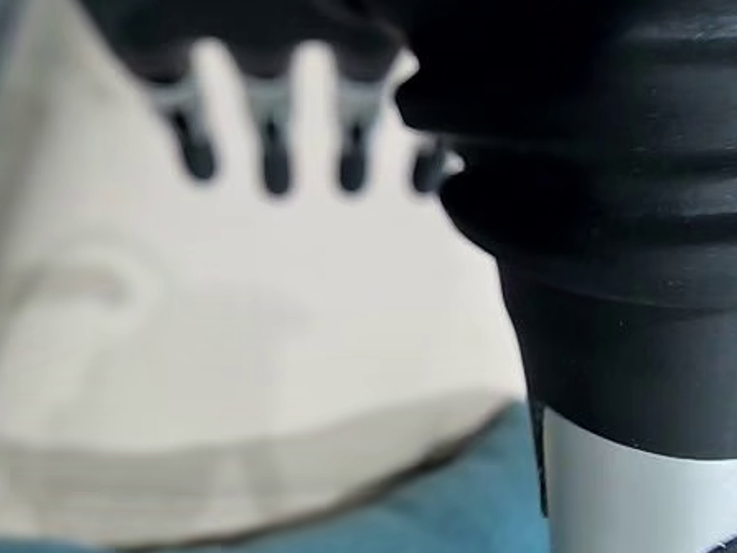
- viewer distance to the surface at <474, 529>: 0.288 m
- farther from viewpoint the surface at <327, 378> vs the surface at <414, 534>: the surface at <327, 378>
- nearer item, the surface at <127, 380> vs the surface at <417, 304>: the surface at <127, 380>
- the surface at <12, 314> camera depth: 0.277 m
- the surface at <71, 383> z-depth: 0.273 m
